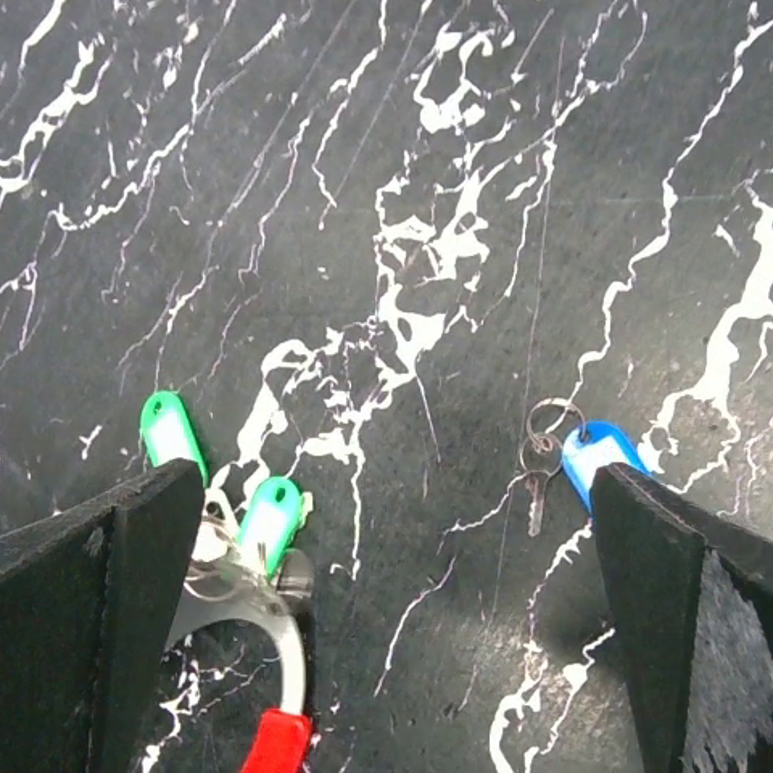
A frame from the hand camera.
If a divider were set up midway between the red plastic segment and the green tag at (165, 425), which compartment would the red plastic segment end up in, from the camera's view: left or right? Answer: right
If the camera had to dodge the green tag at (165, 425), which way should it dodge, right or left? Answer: right
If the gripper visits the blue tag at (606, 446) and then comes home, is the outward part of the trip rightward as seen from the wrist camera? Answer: yes
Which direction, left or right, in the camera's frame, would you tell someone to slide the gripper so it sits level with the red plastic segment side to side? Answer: left
